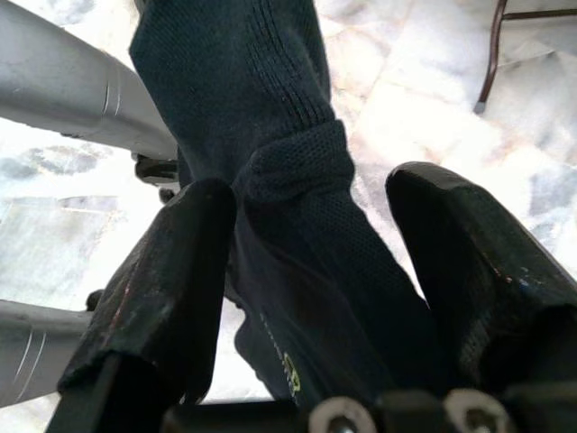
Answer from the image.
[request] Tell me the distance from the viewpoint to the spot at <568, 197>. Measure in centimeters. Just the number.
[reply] 88.2
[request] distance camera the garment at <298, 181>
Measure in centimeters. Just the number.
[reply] 7.9
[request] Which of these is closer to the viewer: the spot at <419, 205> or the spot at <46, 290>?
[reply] spot at <419, 205>
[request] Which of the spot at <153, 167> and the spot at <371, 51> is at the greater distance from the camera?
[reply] spot at <371, 51>
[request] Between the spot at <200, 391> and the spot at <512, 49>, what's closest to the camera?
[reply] spot at <200, 391>
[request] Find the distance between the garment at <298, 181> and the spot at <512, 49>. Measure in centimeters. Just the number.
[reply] 115.3
